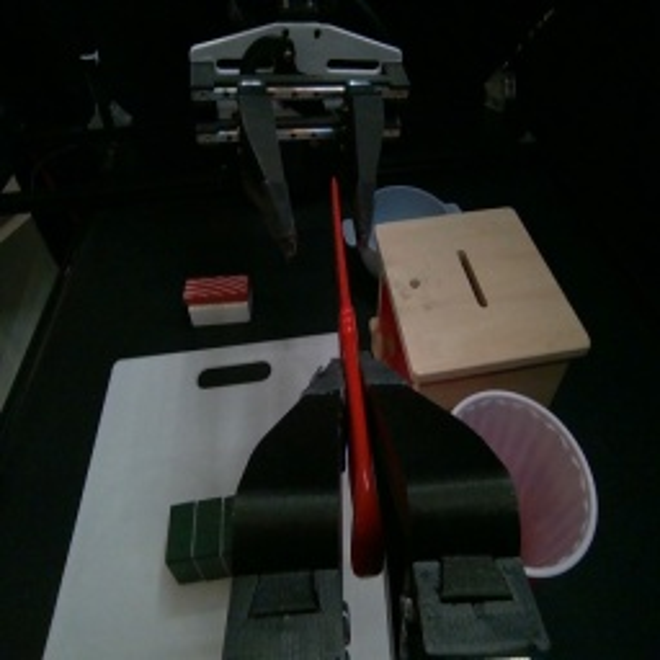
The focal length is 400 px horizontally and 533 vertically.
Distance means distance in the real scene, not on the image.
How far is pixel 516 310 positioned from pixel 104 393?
1.361 ft

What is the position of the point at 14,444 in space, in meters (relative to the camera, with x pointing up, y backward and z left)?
(-0.084, -0.394, 0.315)

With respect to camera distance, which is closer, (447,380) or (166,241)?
(447,380)

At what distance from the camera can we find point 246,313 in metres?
0.473

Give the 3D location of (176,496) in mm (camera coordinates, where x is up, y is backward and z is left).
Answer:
(-113, -366, 143)

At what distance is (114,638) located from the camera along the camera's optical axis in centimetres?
30.5

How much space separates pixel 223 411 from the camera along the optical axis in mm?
415

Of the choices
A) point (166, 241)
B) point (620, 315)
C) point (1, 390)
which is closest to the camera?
point (1, 390)

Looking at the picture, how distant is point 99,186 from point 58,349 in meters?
0.244

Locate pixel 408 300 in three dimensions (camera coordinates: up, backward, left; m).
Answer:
(0.020, -0.350, -0.066)

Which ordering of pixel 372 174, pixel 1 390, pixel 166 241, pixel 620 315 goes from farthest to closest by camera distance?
pixel 166 241
pixel 620 315
pixel 1 390
pixel 372 174

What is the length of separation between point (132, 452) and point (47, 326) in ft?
0.639

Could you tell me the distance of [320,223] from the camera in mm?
591

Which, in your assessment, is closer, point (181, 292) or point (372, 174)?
point (372, 174)

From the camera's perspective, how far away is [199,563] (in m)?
0.306

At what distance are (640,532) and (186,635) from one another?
388 mm

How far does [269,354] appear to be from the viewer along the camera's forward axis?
0.456 meters

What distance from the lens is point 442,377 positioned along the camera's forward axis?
31.5 cm

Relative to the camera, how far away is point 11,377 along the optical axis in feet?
1.574

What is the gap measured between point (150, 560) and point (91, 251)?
0.366 metres

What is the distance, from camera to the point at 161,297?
506mm

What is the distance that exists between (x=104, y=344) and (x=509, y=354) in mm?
431

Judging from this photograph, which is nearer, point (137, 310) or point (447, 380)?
point (447, 380)
